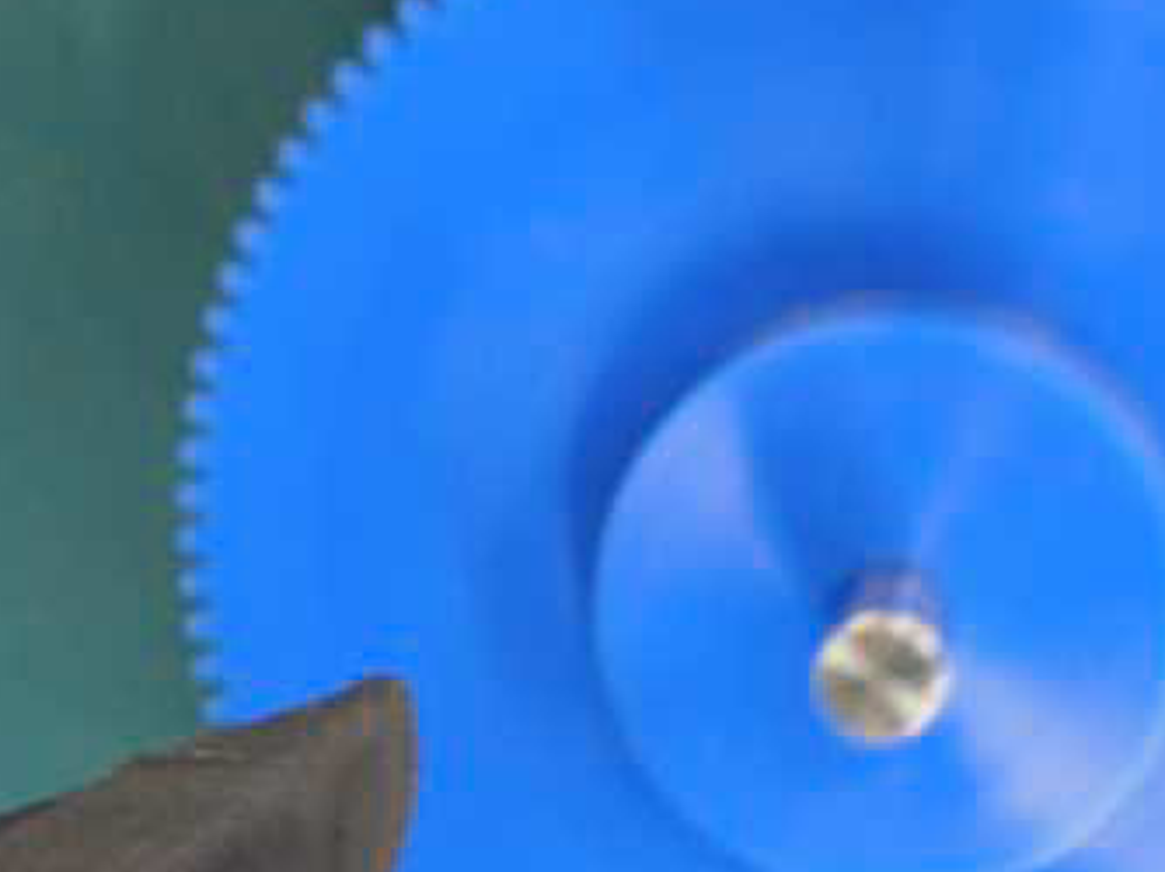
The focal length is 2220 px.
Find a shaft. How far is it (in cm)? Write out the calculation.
Location: (880, 664)
Edges: (882, 577), (882, 744)
Size in the image = 744 - 577 = 167 px
Actual size ~ 1.6 cm
Distance = focal length * actual size / size in the image = 2220 * 1.6 / 167 = 21.3 cm
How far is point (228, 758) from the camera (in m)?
0.140
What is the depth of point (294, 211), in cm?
21.7
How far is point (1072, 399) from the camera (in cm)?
20.9
